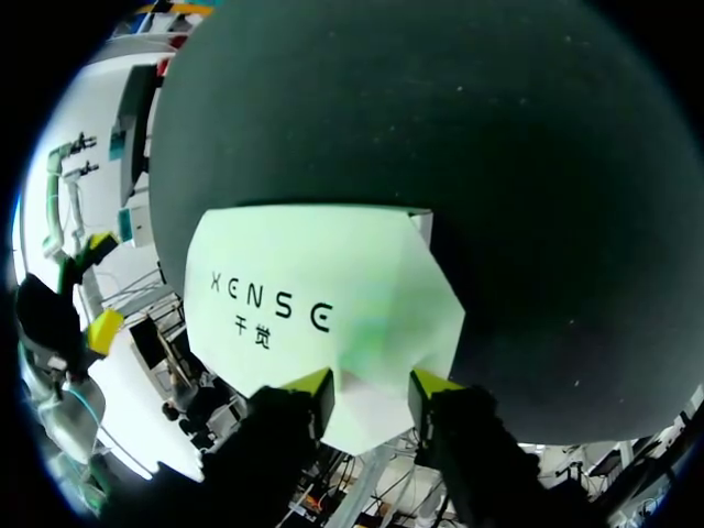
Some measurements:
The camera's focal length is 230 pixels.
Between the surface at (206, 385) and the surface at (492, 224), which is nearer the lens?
For the surface at (492, 224) versus the surface at (206, 385), closer to the camera is the surface at (492, 224).
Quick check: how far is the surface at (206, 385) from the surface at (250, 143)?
The straight-line distance between the surface at (206, 385) and the surface at (250, 143) is 108.0 inches.
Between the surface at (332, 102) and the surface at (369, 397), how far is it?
The direct distance between the surface at (369, 397) and the surface at (332, 102) works out to 8.0 inches.
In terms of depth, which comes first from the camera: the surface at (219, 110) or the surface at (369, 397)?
Out of the surface at (219, 110) and the surface at (369, 397), closest to the camera is the surface at (369, 397).
